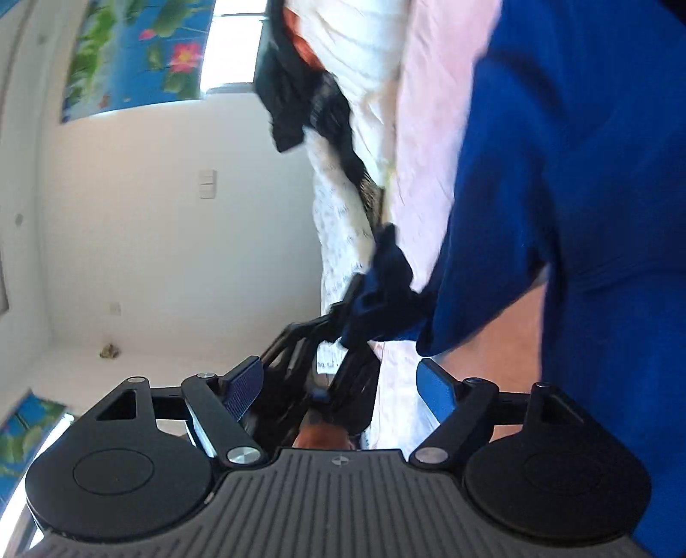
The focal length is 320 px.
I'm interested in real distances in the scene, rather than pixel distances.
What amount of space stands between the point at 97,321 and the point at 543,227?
102.17 inches

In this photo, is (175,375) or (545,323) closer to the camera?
(545,323)

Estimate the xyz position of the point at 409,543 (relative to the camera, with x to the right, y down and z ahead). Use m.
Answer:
(0.010, 0.038, 0.035)

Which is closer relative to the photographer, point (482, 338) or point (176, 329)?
point (482, 338)

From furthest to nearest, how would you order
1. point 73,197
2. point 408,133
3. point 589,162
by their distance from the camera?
point 73,197
point 408,133
point 589,162

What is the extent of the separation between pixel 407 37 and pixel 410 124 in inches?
5.45

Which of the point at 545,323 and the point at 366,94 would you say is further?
the point at 366,94

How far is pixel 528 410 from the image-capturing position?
69 millimetres

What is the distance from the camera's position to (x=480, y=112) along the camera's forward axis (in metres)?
0.205

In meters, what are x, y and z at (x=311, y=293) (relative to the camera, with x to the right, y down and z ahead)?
(-0.177, 0.045, 2.075)

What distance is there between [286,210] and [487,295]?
1.756 meters

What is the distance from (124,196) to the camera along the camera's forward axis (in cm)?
164.3

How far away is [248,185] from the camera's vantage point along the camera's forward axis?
1.774 metres

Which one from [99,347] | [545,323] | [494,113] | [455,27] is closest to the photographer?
[545,323]

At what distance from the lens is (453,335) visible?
266mm

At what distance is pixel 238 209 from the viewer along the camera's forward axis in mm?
1816

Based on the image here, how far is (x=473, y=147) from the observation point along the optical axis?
0.734ft

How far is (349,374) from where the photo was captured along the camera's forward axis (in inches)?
10.33

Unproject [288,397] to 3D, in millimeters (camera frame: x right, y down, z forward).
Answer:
(-41, 89, 245)

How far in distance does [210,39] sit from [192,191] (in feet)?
3.260

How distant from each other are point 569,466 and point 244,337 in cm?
220.3

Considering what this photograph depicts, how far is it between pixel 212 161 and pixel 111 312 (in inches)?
51.13

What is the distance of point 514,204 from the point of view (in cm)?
18.2
